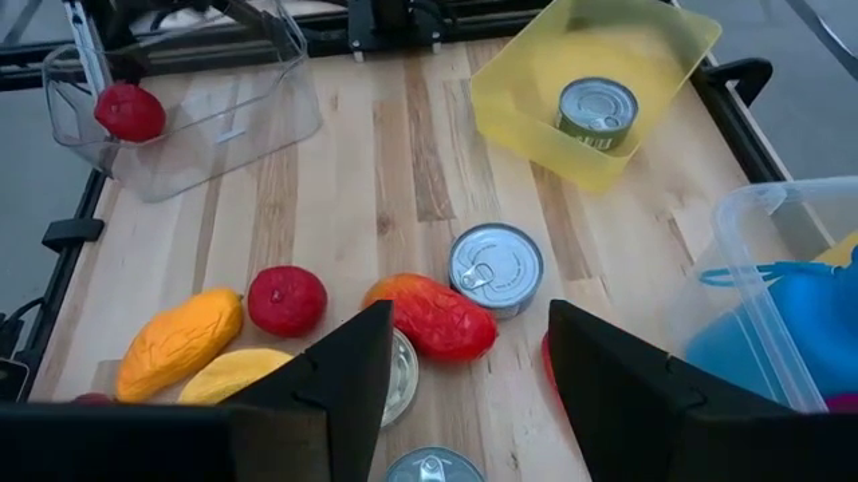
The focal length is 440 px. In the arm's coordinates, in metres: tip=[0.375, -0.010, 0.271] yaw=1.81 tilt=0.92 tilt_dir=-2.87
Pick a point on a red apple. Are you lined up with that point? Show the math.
Red apple: at (286, 297)
Spot straight below the gripper: (460, 454)
Gap right in the picture ≈ -0.144 m
Gap up in the picture ≈ 0.114 m
Picture right, in the arm's axes = (cos(yaw), sin(yaw)) = (cos(1.81), sin(1.81)) = (-0.237, 0.972)
Picture up, in the arm's axes = (-sin(yaw), cos(yaw)) = (-0.972, -0.237)
Move = gap right × picture right + gap up × picture up = -0.144 × (-0.237, 0.972) + 0.114 × (-0.972, -0.237) = (-0.077, -0.167) m
New position = tip + move = (0.375, -0.010) + (-0.077, -0.167) = (0.298, -0.177) m
Distance to move = √((-0.077)² + (-0.167)²) = 0.184 m
Lined up (within 0.02 m)? 0.184 ≥ 0.02, so no
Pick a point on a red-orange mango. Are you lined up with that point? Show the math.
Red-orange mango: at (436, 319)
Spot straight below the gripper: (460, 454)
Gap right in the picture ≈ -0.017 m
Gap up in the picture ≈ 0.095 m
Picture right, in the arm's axes = (cos(yaw), sin(yaw)) = (cos(1.81), sin(1.81)) = (-0.237, 0.972)
Picture up, in the arm's axes = (-sin(yaw), cos(yaw)) = (-0.972, -0.237)
Move = gap right × picture right + gap up × picture up = -0.017 × (-0.237, 0.972) + 0.095 × (-0.972, -0.237) = (-0.088, -0.039) m
New position = tip + move = (0.375, -0.010) + (-0.088, -0.039) = (0.287, -0.049) m
Distance to move = √((-0.088)² + (-0.039)²) = 0.096 m
Lined up (within 0.02 m)? 0.096 ≥ 0.02, so no
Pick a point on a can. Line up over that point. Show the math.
Can: at (496, 268)
Spot straight below the gripper: (460, 454)
Gap right in the picture ≈ 0.038 m
Gap up in the picture ≈ 0.151 m
Picture right, in the arm's axes = (cos(yaw), sin(yaw)) = (cos(1.81), sin(1.81)) = (-0.237, 0.972)
Picture up, in the arm's axes = (-sin(yaw), cos(yaw)) = (-0.972, -0.237)
Move = gap right × picture right + gap up × picture up = 0.038 × (-0.237, 0.972) + 0.151 × (-0.972, -0.237) = (-0.156, 0.001) m
New position = tip + move = (0.375, -0.010) + (-0.156, 0.001) = (0.219, -0.009) m
Distance to move = √((-0.156)² + 0.001²) = 0.156 m
Already lined up (within 0.02 m)? 0.156 ≥ 0.02, so no
